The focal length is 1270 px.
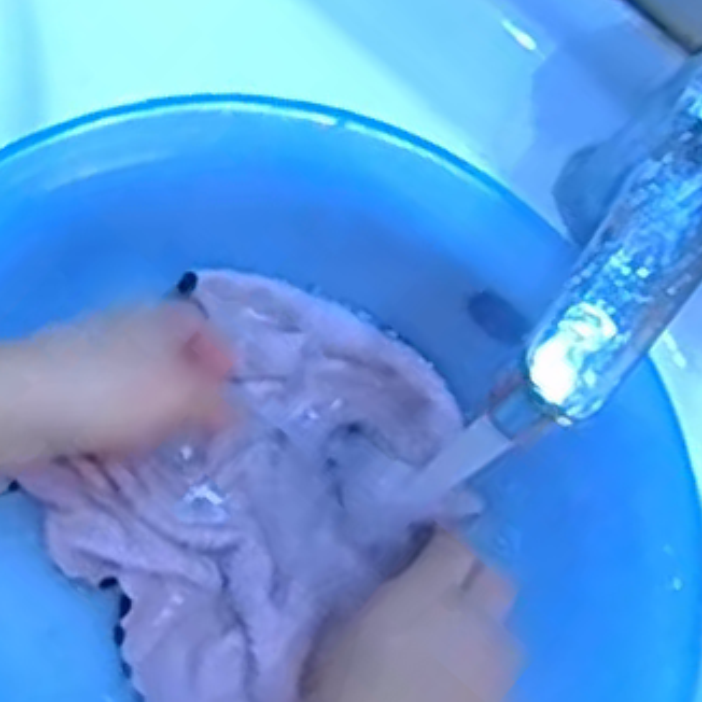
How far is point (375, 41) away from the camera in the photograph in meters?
0.537

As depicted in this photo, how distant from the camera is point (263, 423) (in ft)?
1.906

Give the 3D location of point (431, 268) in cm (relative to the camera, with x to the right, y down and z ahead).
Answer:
(3.6, -3.8, 58.5)

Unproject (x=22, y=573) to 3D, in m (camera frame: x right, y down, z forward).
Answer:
(-0.147, 0.100, 0.567)

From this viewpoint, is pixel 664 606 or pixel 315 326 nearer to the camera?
pixel 664 606

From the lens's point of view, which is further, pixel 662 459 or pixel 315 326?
pixel 315 326

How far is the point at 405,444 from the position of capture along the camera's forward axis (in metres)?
0.586

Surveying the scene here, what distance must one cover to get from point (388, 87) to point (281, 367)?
5.32 inches

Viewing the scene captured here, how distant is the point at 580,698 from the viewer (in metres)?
0.527

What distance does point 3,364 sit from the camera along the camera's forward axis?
0.405 metres

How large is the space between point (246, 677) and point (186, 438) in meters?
0.107

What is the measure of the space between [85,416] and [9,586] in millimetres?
176

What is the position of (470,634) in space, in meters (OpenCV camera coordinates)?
(0.046, 0.110, 0.516)

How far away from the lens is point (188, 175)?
1.747ft

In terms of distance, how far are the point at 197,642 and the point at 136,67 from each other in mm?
253

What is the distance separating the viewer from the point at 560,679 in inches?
21.00

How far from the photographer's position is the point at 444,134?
536mm

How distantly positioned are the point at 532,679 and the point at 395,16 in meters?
0.279

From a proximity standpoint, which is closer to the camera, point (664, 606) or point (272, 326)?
point (664, 606)

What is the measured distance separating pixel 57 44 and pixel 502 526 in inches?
11.22

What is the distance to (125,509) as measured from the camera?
0.574 m
